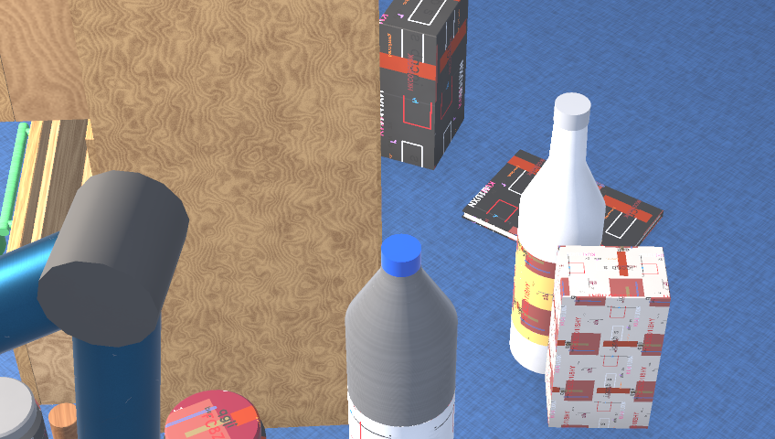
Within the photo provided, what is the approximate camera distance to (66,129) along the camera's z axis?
5.016ft

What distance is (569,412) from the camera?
1.372 metres

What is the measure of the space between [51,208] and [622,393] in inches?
22.20

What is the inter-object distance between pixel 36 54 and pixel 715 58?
0.939 meters

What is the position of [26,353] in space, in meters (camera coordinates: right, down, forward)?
(-0.321, 0.119, 1.339)

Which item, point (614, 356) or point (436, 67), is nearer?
point (614, 356)

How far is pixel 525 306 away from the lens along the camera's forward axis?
1390mm

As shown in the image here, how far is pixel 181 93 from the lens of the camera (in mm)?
1116

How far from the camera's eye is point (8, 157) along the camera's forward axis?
1669 mm

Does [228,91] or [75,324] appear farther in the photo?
[228,91]

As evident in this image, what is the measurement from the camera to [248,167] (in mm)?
1170

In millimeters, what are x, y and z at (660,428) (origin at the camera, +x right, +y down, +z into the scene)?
(252, 193, 1387)

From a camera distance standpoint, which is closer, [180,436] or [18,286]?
[18,286]

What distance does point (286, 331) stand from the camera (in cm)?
130.1

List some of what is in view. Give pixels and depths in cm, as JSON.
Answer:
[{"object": "cylinder", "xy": [63, 422], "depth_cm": 135.6}]

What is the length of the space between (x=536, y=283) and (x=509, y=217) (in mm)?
230

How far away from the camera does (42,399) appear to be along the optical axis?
54.58 inches

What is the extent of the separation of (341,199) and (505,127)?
0.538 metres
